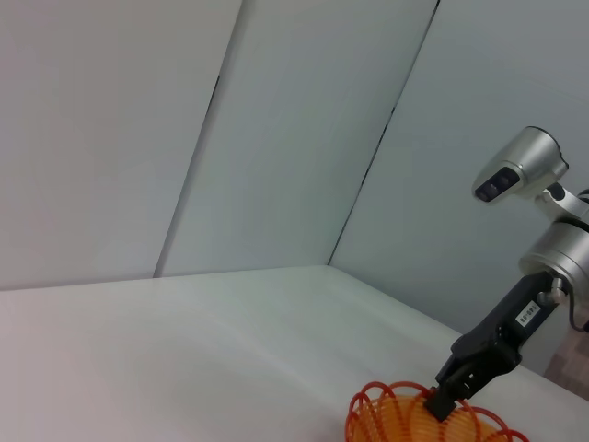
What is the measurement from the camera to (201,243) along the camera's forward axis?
62.6 centimetres

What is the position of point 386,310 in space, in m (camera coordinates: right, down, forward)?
(0.137, 0.123, 0.790)

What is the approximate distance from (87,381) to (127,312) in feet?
0.399

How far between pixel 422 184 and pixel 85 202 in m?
0.533

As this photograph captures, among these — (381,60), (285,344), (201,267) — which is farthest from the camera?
(381,60)

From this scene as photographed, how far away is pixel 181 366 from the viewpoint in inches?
17.09

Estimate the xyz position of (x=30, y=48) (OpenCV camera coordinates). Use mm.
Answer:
(-173, -118, 381)

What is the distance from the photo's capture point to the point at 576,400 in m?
0.720

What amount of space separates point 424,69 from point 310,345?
1.576 ft

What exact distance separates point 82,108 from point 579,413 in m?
0.637

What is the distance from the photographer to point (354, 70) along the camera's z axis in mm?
711

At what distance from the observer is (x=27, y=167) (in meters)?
0.420

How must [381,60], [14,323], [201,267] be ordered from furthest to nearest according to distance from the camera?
1. [381,60]
2. [201,267]
3. [14,323]

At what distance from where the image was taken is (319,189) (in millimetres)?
782

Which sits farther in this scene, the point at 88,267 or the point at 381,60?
the point at 381,60

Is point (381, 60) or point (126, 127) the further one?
point (381, 60)

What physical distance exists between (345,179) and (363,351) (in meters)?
0.301

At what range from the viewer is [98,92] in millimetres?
436

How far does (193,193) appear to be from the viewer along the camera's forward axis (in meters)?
0.577

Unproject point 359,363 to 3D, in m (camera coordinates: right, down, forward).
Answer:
(0.072, 0.142, 0.570)

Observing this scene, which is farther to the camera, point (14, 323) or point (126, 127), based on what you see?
point (126, 127)

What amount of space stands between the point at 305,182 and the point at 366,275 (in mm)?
236

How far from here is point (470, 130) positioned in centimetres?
81.3
